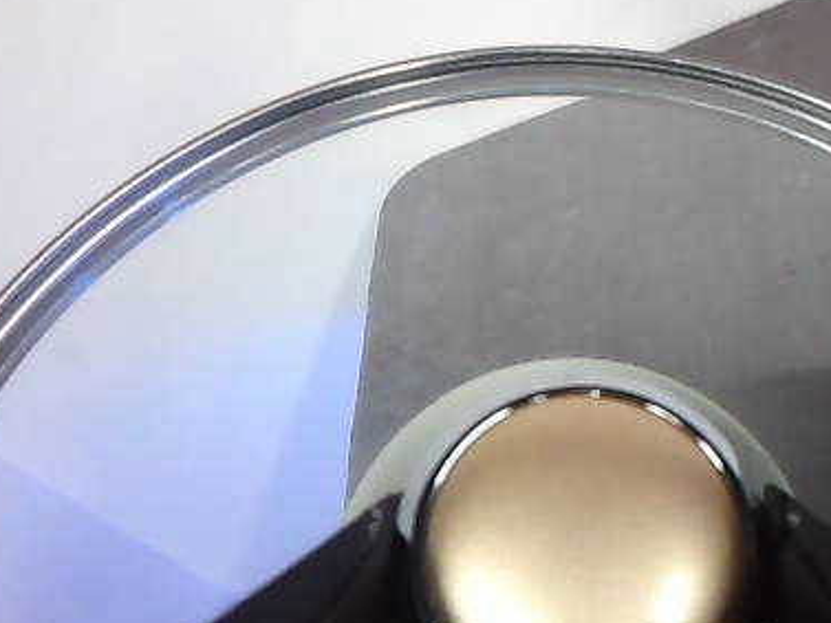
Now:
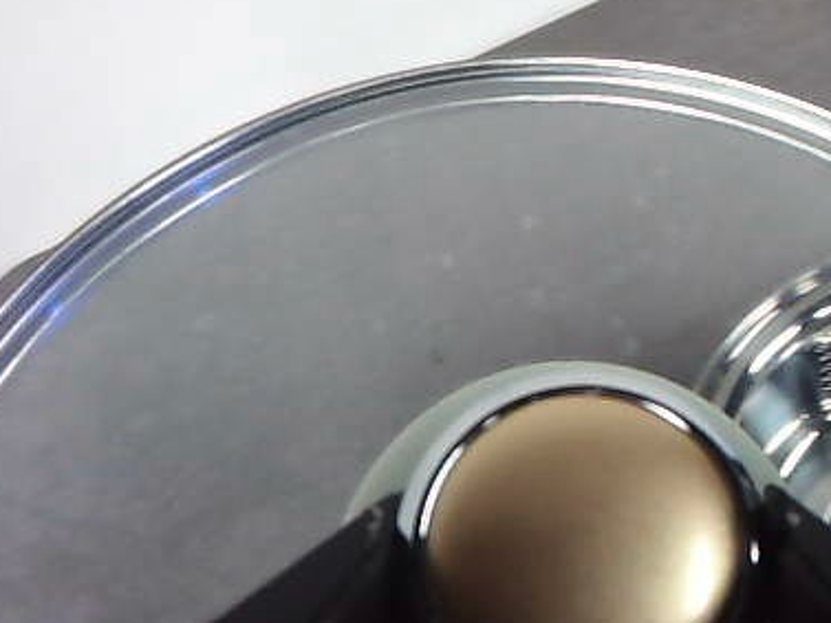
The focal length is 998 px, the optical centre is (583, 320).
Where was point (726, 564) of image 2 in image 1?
moved
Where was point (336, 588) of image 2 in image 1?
on the gripper
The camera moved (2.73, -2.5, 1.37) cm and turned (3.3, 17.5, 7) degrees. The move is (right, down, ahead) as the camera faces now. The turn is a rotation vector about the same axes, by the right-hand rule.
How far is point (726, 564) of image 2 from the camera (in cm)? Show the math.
Match in image 1: it moved, so can't triangulate
Depth by eye ≈ 11.2 cm
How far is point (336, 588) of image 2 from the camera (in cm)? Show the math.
Match in image 1: it moves with the camera, so can't triangulate
Depth by eye ≈ 10.1 cm
